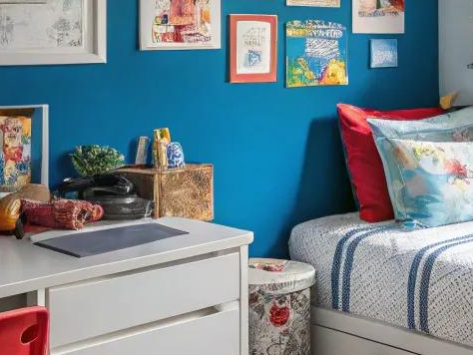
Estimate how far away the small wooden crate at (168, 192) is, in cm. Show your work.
Edge pixels: (122, 174), (213, 174)
Physical span ~ 26.5 cm
Span in pixels = 213 - 122 = 91 px
Focal length ~ 970 px
Depth = focal length * physical span / span in pixels = 970 * 26.5 / 91 = 282.5 cm
